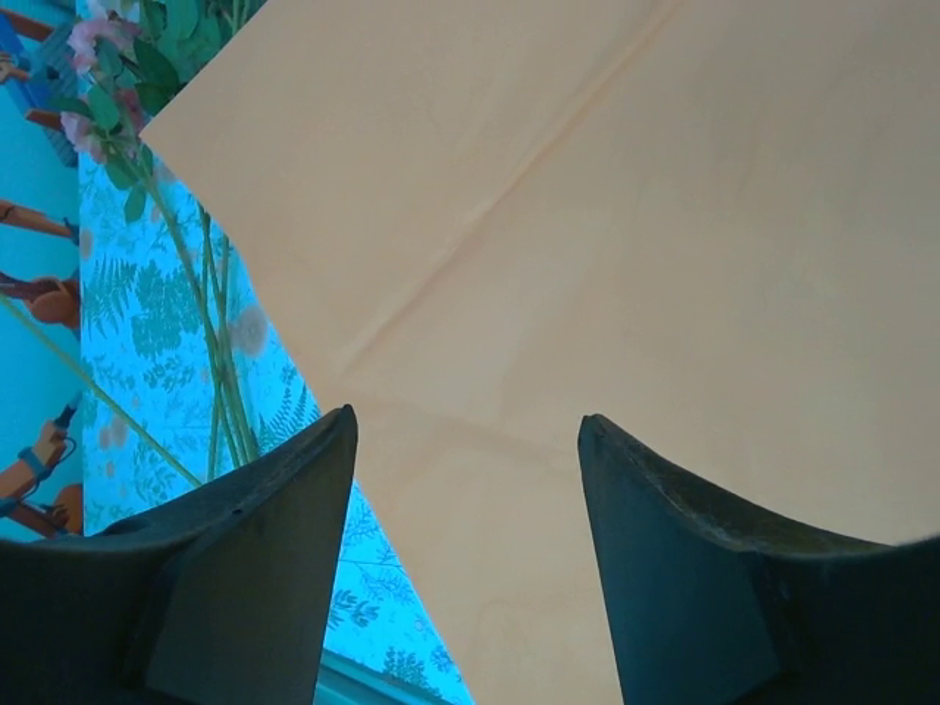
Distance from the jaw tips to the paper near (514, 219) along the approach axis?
Looks like 203 millimeters.
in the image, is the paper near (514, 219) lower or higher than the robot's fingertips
The paper near (514, 219) is higher in the image.
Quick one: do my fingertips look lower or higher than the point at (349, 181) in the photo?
In the photo, the fingertips appear lower than the point at (349, 181).
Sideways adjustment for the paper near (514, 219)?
Looks like 26 millimeters to the right.
